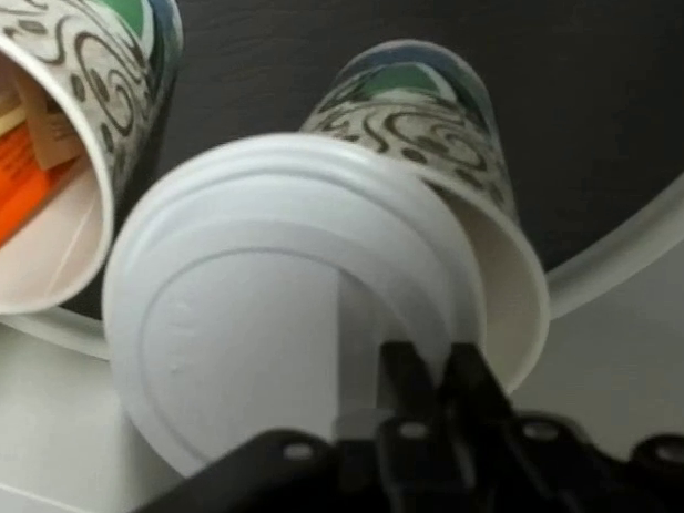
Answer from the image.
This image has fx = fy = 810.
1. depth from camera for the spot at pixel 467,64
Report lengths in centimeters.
28.8
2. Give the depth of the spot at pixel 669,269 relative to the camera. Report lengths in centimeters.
34.6
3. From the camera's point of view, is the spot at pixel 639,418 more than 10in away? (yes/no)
yes
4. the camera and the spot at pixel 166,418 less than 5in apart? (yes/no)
no
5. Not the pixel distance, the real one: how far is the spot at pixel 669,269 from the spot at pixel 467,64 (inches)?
5.1
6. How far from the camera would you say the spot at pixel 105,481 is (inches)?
13.3
